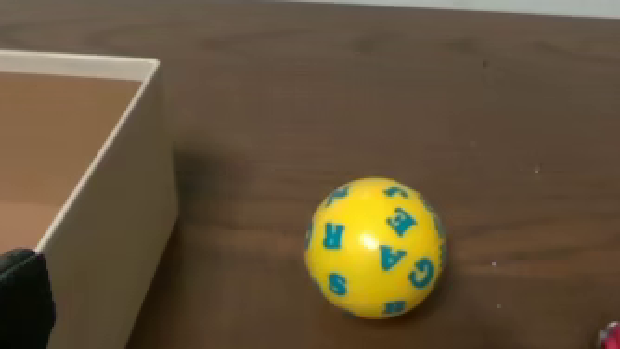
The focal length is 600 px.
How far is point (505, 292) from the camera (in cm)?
30.8
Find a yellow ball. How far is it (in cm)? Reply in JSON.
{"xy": [377, 236], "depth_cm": 25.8}
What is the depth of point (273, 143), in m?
0.410
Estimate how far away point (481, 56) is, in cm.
52.4
